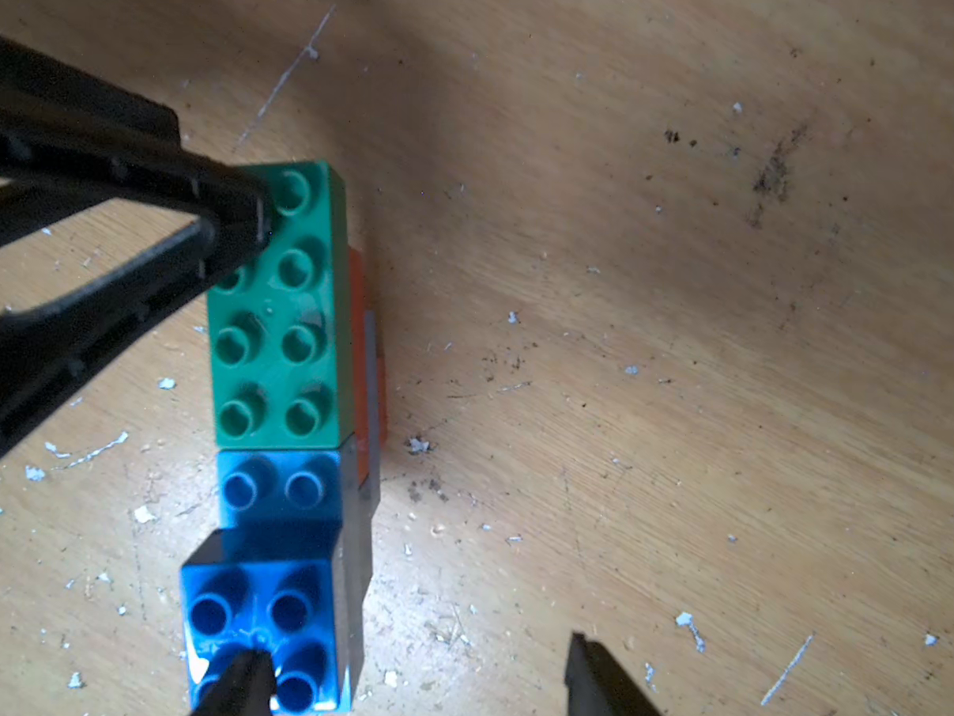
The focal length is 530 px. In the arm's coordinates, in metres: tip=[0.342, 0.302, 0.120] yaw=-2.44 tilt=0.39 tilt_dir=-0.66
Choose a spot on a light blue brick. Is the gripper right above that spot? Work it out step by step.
Light blue brick: at (278, 487)
Spot straight below the gripper: (428, 491)
Gap right in the picture ~ -0.032 m
Gap up in the picture ~ 0.024 m
Picture right, in the arm's axes = (cos(yaw), sin(yaw)) = (cos(-2.44), sin(-2.44)) = (-0.764, -0.645)
Picture up, in the arm's axes = (-sin(yaw), cos(yaw)) = (0.645, -0.764)
Move = gap right * picture right + gap up * picture up = -0.032 * (-0.764, -0.645) + 0.024 * (0.645, -0.764) = (0.040, 0.002) m
Goal = tip + move = (0.342, 0.302) + (0.040, 0.002) = (0.382, 0.304) m
Distance to move = sqrt(0.040**2 + 0.002**2) = 0.040 m
Lined up (within 0.02 m)? 0.040 >= 0.02, so no
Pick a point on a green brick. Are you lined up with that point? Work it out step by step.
Green brick: at (278, 313)
Spot straight below the gripper: (428, 491)
Gap right in the picture ~ -0.033 m
Gap up in the picture ~ 0.062 m
Picture right, in the arm's axes = (cos(yaw), sin(yaw)) = (cos(-2.44), sin(-2.44)) = (-0.764, -0.645)
Picture up, in the arm's axes = (-sin(yaw), cos(yaw)) = (0.645, -0.764)
Move = gap right * picture right + gap up * picture up = -0.033 * (-0.764, -0.645) + 0.062 * (0.645, -0.764) = (0.065, -0.026) m
Goal = tip + move = (0.342, 0.302) + (0.065, -0.026) = (0.407, 0.276) m
Distance to move = sqrt(0.065**2 + (-0.026)**2) = 0.070 m
Lined up (within 0.02 m)? 0.070 >= 0.02, so no
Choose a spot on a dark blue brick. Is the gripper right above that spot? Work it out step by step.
Dark blue brick: at (263, 625)
Spot straight below the gripper: (428, 491)
Gap right in the picture ~ -0.030 m
Gap up in the picture ~ 0.002 m
Picture right, in the arm's axes = (cos(yaw), sin(yaw)) = (cos(-2.44), sin(-2.44)) = (-0.764, -0.645)
Picture up, in the arm's axes = (-sin(yaw), cos(yaw)) = (0.645, -0.764)
Move = gap right * picture right + gap up * picture up = -0.030 * (-0.764, -0.645) + 0.002 * (0.645, -0.764) = (0.024, 0.018) m
Goal = tip + move = (0.342, 0.302) + (0.024, 0.018) = (0.366, 0.320) m
Distance to move = sqrt(0.024**2 + 0.018**2) = 0.030 m
Lined up (within 0.02 m)? 0.030 >= 0.02, so no
